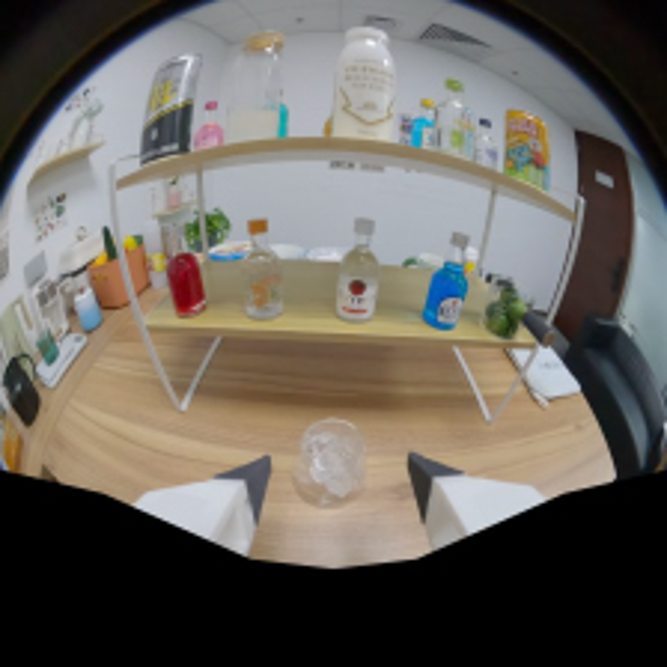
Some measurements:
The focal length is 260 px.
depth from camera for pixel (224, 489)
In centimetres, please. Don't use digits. Eight centimetres.
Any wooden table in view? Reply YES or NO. YES.
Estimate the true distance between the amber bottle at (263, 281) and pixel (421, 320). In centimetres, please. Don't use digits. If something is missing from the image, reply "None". Seventeen centimetres.
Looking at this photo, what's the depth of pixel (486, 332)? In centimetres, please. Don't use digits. Twenty-six centimetres.
